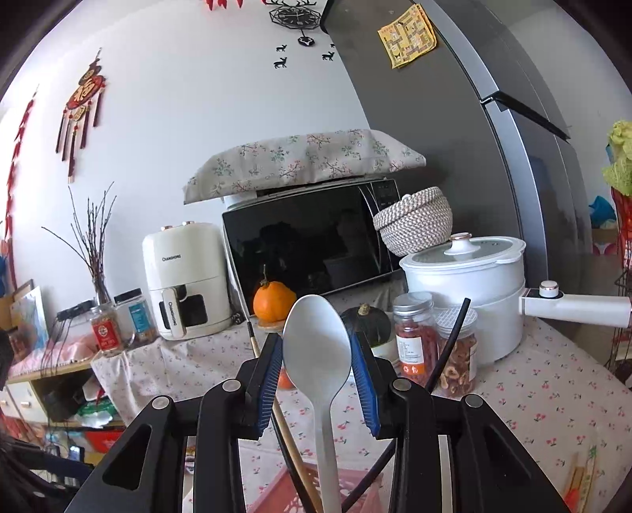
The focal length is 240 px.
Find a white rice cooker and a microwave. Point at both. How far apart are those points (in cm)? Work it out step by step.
White rice cooker: pixel (484, 269), depth ~ 26.8 cm
Microwave: pixel (312, 239), depth ~ 55.5 cm
Offset across the image ~ 24.4 cm
Depth offset = 55.5 - 26.8 = 28.7 cm
Total distance = sqrt(offset across the image**2 + depth offset**2) = sqrt(24.4**2 + 28.7**2) = 37.7 cm
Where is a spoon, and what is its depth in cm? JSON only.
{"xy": [316, 376], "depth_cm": 12.1}
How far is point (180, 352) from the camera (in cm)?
52.4
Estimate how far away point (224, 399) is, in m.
0.07
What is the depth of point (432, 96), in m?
0.51
